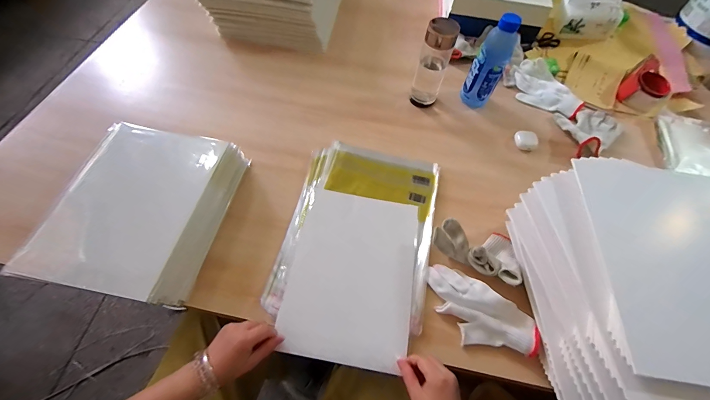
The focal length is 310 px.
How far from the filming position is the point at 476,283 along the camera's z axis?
0.520m

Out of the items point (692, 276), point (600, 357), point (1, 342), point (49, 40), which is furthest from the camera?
point (49, 40)

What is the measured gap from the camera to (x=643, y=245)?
0.497m

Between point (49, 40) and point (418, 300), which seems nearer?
point (418, 300)

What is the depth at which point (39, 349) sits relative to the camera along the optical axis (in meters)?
1.079

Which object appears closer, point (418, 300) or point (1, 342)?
point (418, 300)

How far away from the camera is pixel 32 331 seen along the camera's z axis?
1107 millimetres

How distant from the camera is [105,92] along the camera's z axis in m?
0.779

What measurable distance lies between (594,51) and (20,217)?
1369 millimetres

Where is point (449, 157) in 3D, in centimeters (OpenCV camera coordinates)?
(21.5, -9.6, 71.0)

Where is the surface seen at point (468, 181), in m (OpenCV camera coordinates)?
(0.245, -0.040, 0.672)

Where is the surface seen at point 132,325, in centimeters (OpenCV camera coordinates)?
(-81.2, 45.9, 113.3)

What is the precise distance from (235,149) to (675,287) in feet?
2.458

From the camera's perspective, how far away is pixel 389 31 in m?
0.922

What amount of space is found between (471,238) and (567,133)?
1.256ft

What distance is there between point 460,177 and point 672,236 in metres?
0.340

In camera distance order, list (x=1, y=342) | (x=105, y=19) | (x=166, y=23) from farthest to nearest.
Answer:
1. (x=105, y=19)
2. (x=1, y=342)
3. (x=166, y=23)

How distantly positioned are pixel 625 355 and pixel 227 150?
2.063 ft

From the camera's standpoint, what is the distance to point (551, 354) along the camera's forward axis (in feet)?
1.480

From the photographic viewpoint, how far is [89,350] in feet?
3.589

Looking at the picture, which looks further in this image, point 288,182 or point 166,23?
point 166,23

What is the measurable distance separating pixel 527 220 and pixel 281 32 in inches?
28.55

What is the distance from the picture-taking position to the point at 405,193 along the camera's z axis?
62.7 cm
